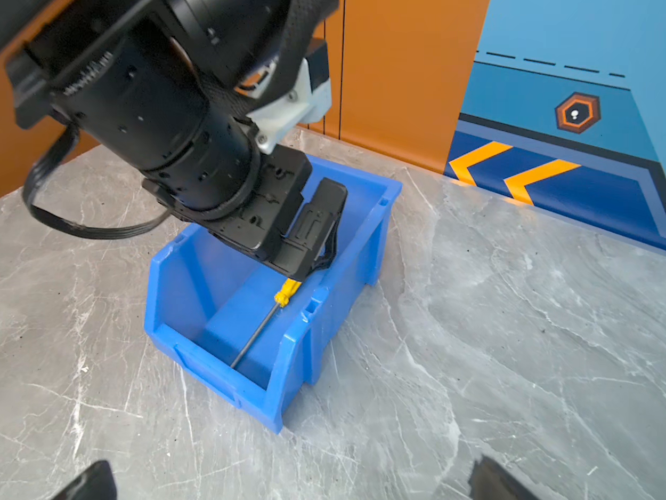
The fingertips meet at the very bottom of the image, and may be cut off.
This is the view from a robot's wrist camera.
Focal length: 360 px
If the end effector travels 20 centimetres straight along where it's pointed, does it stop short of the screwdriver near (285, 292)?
Yes.

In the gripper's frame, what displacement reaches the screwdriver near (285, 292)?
Left by 0.5 centimetres, down by 12.3 centimetres, forward by 30.4 centimetres.

